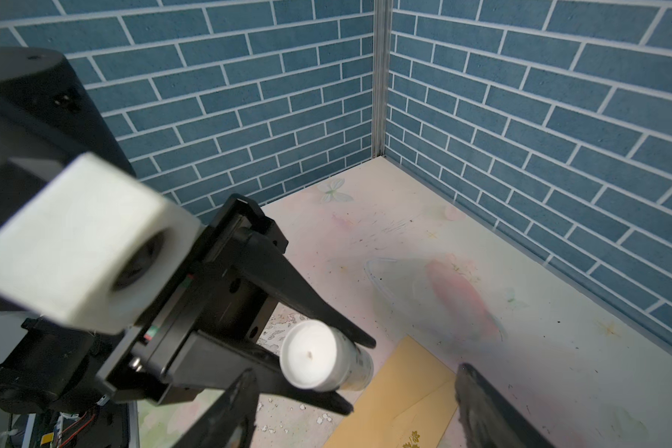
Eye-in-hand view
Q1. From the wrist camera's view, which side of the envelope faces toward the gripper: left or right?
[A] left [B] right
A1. [A]

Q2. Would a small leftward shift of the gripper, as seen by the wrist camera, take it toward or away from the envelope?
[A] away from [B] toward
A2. [A]

